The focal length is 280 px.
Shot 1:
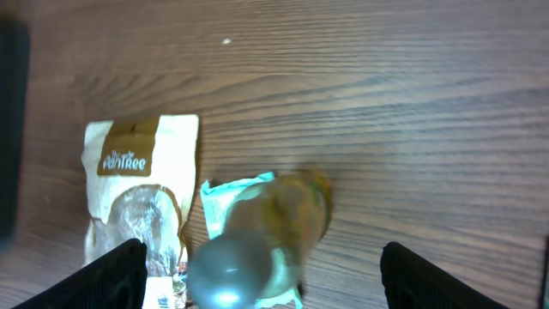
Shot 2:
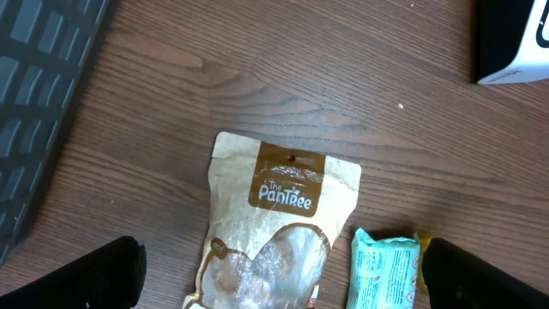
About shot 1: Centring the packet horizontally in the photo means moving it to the right.
